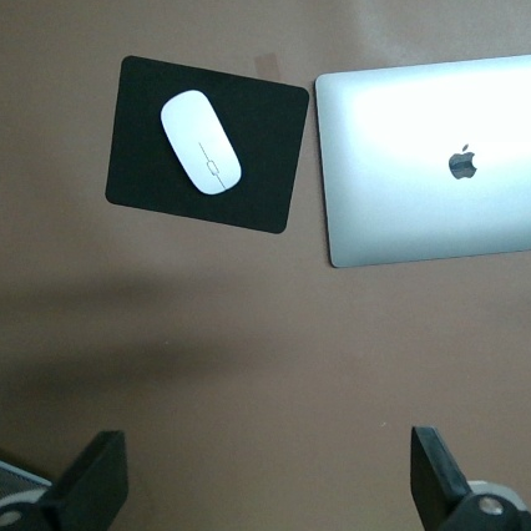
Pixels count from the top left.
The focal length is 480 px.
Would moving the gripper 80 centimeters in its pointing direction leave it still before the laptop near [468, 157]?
No.
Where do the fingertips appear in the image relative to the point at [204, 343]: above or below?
The fingertips appear below the point at [204, 343] in the image.
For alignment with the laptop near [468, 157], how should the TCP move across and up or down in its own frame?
Go 7.5 inches to the right and 5.5 inches up.
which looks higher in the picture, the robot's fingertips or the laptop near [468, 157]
In the picture, the laptop near [468, 157] appears higher than the robot's fingertips.
